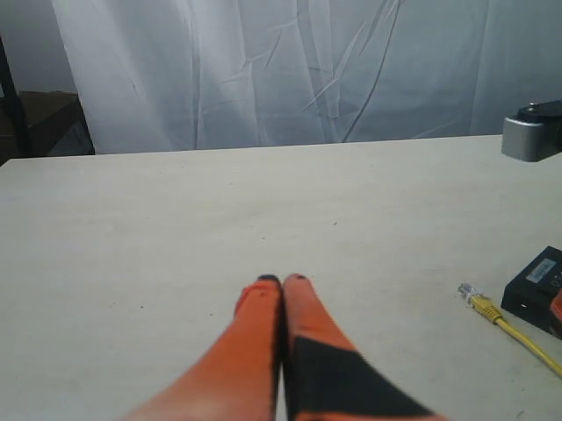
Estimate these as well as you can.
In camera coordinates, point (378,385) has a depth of 7.0 cm.
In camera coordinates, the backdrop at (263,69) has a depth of 79.5 cm.
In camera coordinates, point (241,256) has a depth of 46.0 cm.
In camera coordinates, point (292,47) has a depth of 77.9 cm.
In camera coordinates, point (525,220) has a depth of 49.7 cm.
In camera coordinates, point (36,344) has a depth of 36.7 cm.
